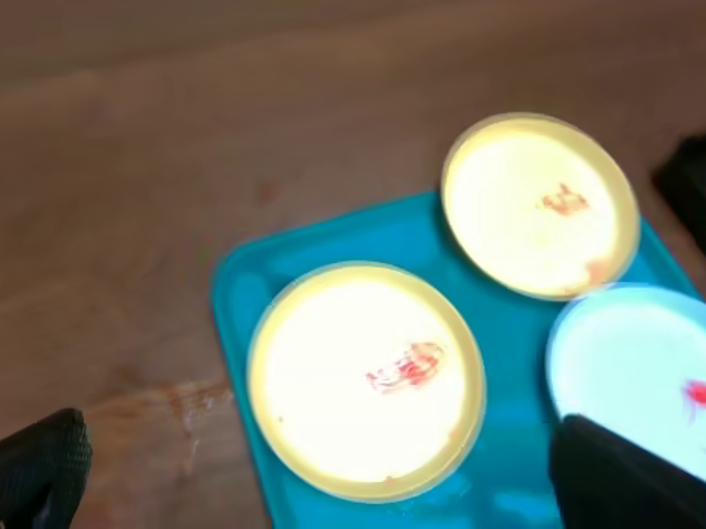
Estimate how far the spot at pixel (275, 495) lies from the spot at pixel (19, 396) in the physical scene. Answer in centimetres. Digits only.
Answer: 21.8
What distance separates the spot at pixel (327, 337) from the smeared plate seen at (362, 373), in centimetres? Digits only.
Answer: 4.2
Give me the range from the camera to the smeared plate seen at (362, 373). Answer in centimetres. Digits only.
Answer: 39.5
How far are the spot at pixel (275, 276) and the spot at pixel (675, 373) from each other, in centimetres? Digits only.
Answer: 35.1
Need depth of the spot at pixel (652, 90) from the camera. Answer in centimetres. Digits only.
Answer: 57.4
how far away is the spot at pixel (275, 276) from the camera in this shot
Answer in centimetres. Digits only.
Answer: 42.2
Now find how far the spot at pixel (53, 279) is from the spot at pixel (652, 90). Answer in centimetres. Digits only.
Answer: 67.0
